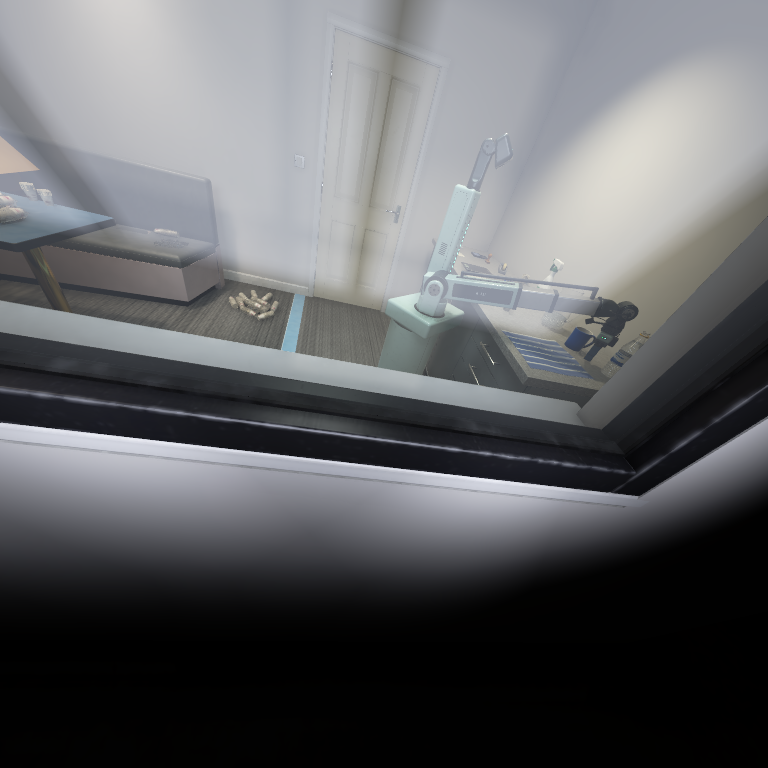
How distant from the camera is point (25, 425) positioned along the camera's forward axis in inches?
10.46

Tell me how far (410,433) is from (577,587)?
70.6 cm

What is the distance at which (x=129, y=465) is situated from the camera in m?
0.306

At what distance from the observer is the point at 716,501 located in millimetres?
398

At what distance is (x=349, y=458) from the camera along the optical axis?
0.309m

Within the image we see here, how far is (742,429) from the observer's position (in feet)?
0.967

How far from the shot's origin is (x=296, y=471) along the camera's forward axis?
1.071ft

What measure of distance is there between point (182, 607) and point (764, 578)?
1.395 meters

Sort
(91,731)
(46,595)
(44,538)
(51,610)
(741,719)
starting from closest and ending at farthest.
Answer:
(44,538)
(46,595)
(51,610)
(91,731)
(741,719)

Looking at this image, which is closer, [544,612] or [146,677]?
[544,612]

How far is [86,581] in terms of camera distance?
543 millimetres

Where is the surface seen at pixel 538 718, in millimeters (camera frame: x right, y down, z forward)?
(566, 1225, 1018)

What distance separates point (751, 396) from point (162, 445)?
0.581m

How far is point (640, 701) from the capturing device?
112.4 cm

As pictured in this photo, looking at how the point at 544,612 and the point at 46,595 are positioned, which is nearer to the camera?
the point at 46,595

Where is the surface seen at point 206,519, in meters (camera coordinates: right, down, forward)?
(-0.250, 0.191, 0.392)

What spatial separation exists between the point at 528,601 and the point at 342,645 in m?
0.740

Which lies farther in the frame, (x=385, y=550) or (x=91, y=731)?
(x=91, y=731)

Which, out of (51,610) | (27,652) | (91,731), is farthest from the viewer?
(27,652)

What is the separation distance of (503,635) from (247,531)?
116.6 centimetres

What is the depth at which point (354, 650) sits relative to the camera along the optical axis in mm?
1039

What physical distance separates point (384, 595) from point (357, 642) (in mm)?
632

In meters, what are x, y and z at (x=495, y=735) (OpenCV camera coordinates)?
(0.386, 1.216, 0.961)
